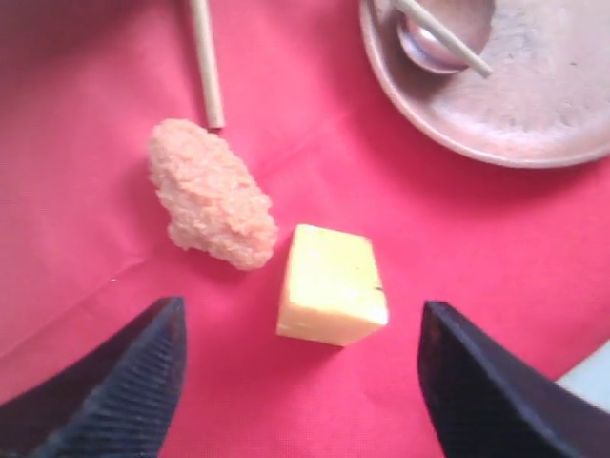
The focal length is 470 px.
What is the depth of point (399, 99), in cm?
19.6
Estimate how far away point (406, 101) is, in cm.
19.7
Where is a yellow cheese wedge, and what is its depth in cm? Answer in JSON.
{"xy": [334, 304], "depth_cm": 15.3}
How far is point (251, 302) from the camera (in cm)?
20.7
